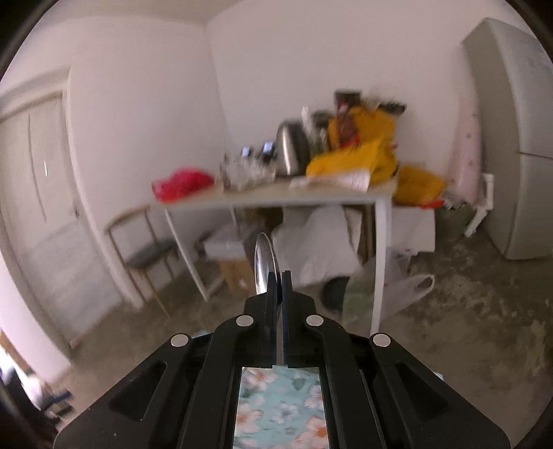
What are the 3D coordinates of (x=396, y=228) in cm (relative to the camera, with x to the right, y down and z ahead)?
(72.5, 0.7, 122.4)

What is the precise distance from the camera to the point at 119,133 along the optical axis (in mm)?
1140

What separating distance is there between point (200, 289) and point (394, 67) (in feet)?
7.23

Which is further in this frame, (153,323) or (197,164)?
(197,164)

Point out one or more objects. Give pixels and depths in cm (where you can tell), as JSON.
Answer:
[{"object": "white worktop", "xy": [277, 197], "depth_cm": 66.4}, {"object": "kettle", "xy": [292, 149], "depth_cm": 75.2}, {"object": "silver spoon", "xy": [264, 266]}, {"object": "floral cloth", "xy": [280, 408], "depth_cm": 25.3}]

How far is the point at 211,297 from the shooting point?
4.448ft

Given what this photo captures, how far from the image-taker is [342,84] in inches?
55.42

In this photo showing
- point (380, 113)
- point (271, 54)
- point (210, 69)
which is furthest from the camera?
point (210, 69)

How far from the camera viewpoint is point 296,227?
121.3cm

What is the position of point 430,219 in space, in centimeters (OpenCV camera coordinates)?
(96.5, -5.1, 114.7)

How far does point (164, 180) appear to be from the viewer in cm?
154.9

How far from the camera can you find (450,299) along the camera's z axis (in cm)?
82.0

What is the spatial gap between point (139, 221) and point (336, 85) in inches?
75.09

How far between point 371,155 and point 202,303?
1.33 m

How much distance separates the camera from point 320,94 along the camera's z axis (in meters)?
1.53

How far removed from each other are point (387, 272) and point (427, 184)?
0.86 meters

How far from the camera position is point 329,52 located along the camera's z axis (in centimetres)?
131.5

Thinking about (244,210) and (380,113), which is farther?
(244,210)
